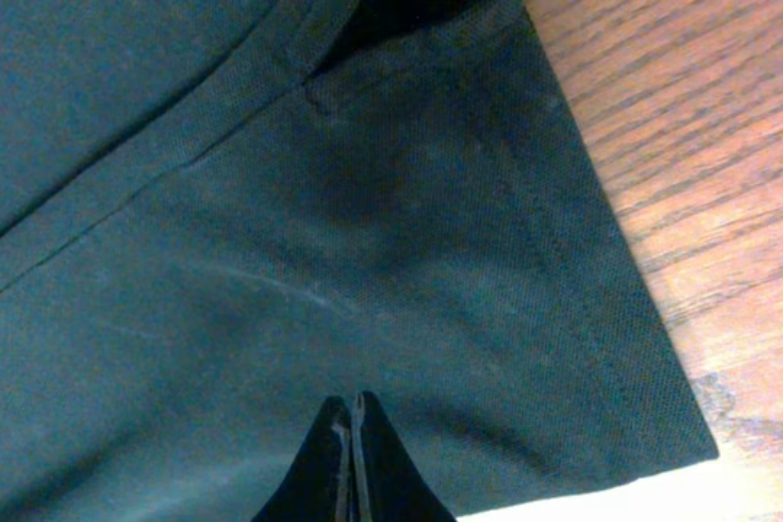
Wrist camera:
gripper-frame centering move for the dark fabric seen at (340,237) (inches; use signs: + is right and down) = (-0.1, -0.8)
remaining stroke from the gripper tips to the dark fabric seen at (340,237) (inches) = 2.1
